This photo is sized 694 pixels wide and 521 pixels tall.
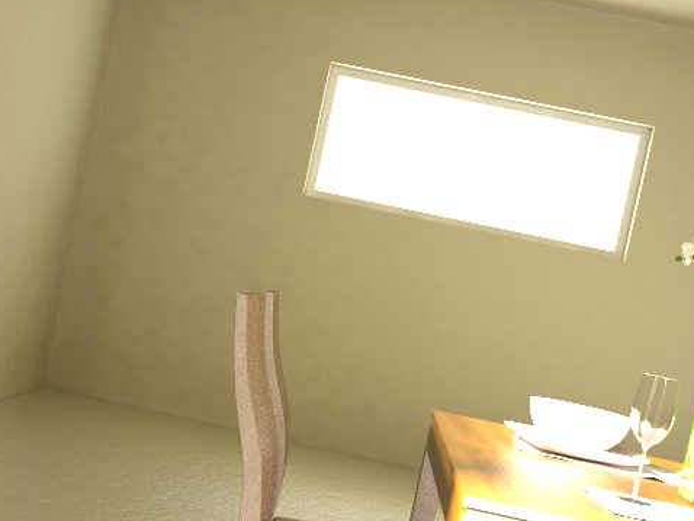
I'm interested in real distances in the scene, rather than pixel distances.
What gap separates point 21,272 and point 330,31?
2.47 metres

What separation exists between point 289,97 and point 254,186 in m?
0.59

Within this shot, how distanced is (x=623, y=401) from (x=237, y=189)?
2.73 metres

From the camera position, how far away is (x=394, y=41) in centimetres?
807

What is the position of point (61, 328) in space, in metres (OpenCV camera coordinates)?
(-1.81, 0.43, 8.09)

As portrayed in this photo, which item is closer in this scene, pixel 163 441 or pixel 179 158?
pixel 163 441

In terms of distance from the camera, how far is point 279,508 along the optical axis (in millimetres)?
5763

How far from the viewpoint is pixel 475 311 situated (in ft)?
26.3

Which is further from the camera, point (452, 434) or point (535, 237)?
point (535, 237)

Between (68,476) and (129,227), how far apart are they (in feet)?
9.45

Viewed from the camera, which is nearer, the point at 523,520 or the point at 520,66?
the point at 523,520

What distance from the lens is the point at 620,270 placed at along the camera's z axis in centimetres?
801

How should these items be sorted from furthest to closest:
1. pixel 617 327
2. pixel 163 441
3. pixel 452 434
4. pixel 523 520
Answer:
1. pixel 617 327
2. pixel 163 441
3. pixel 452 434
4. pixel 523 520

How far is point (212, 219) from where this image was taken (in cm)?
809

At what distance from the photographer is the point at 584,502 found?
2.20 metres

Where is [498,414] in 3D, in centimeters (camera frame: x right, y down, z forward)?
(94, 96, 801)

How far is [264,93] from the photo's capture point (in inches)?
318

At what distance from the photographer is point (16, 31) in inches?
244

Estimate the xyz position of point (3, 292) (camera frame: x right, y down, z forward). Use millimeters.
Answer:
(-1839, 171, 6829)

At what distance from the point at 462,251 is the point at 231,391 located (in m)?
1.69

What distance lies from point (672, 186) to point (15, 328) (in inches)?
159

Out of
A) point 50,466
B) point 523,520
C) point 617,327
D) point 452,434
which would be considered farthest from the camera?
point 617,327

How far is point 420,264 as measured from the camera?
8.04 metres
